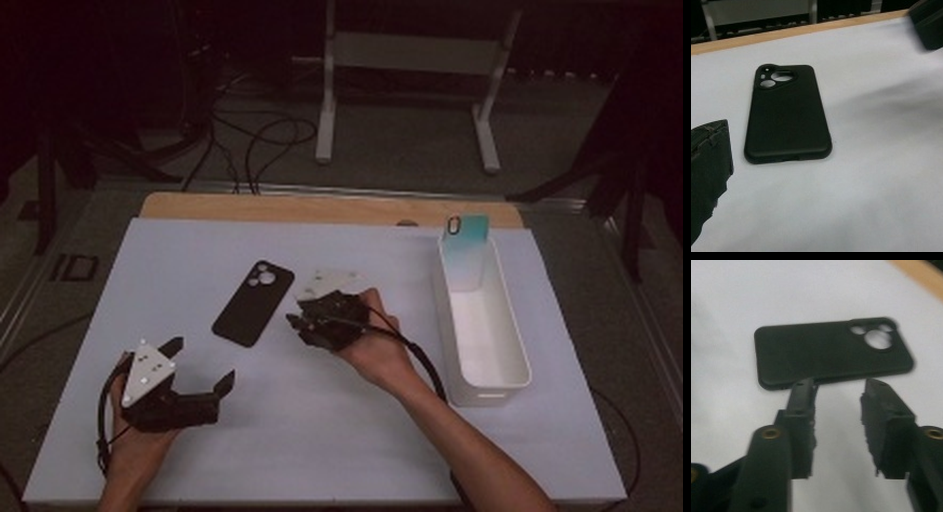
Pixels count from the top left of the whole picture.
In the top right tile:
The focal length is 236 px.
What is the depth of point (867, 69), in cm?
34.2
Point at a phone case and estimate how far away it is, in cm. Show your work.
Pixel: (786, 112)
Endpoints: (750, 115), (823, 109)
Size in the image = √((823 - 750)² + (115 - 109)²) = 73 px
Actual size ≈ 7.6 cm
Distance = focal length × actual size / size in the image = 236 × 7.6 / 73 = 24.6 cm
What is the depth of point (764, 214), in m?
0.17
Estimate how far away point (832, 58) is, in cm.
36.4
